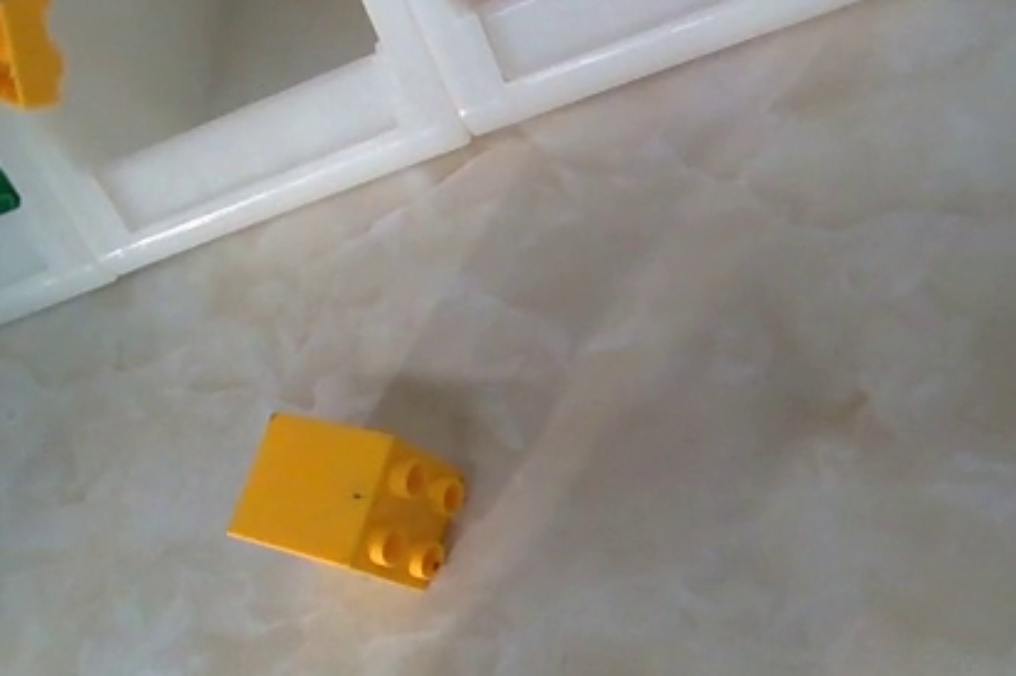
Looking at the loose yellow lego located at column 348, row 499, how wide is it (inches)? Just the number.
1.3
I need the length of the loose yellow lego located at column 348, row 499. Give it in inches. Just the number.
2.0
camera to the loose yellow lego located at column 348, row 499 distance pls
Give it in inches. Just the number.
8.7
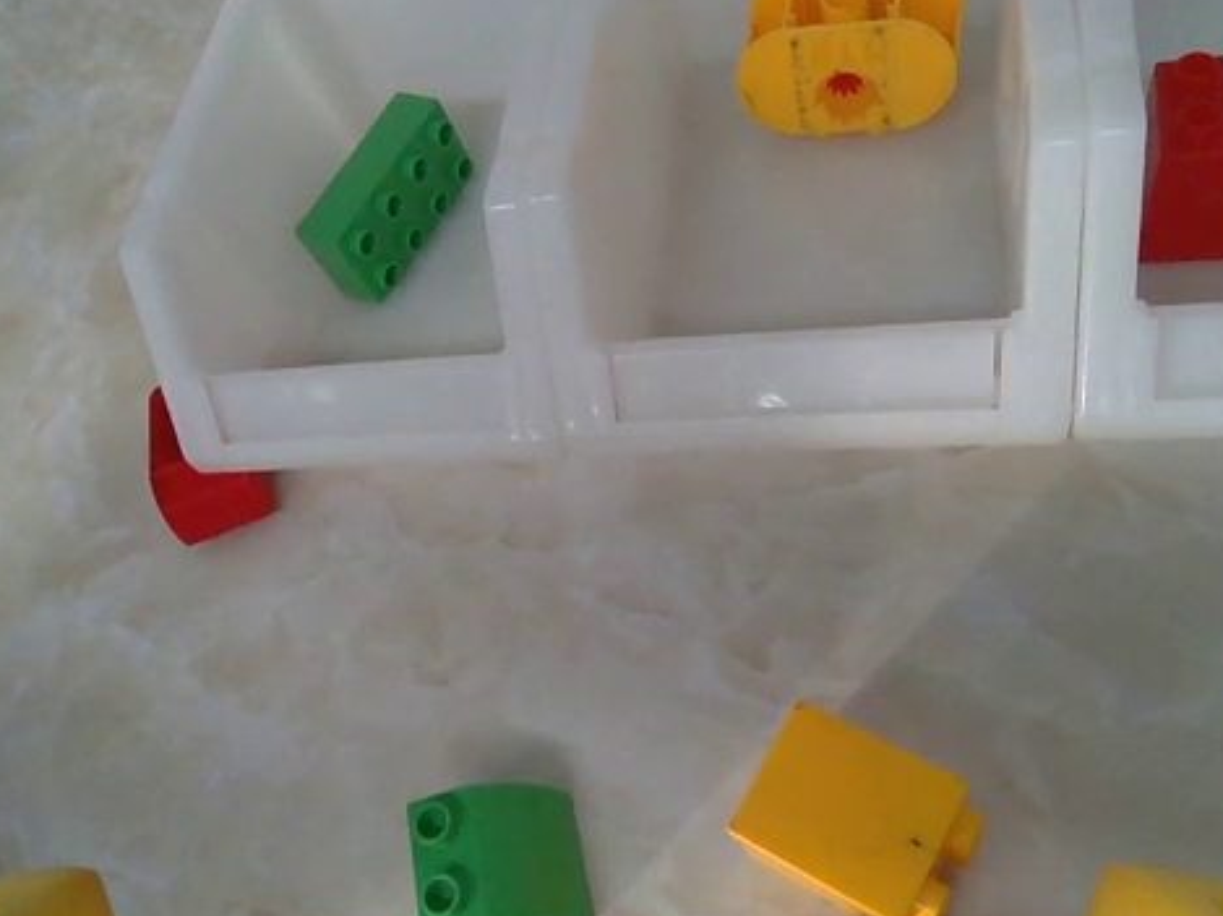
I need the length of the green brick located at column 387, row 194. Give it in inches. Just the number.
2.6
camera to the green brick located at column 387, row 194 distance pls
Give it in inches. Just the number.
13.0
